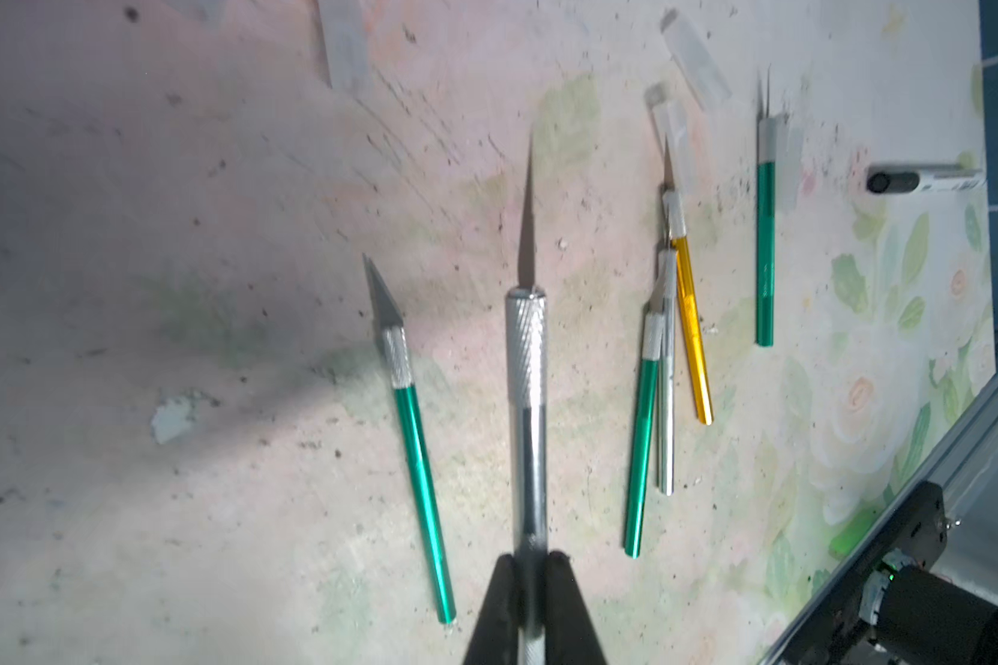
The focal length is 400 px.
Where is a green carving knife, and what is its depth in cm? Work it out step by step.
Location: (390, 326)
Endpoints: (378, 272), (452, 621)
Span in the image = sqrt((452 - 378)**2 + (621 - 272)**2) = 357 px
Actual span ~ 12.9 cm
Distance from the camera = focal length * actual span / span in the image = 400 * 12.9 / 357 = 14.5 cm
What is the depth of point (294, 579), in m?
0.137
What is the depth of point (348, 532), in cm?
14.3
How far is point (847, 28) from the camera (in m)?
0.230
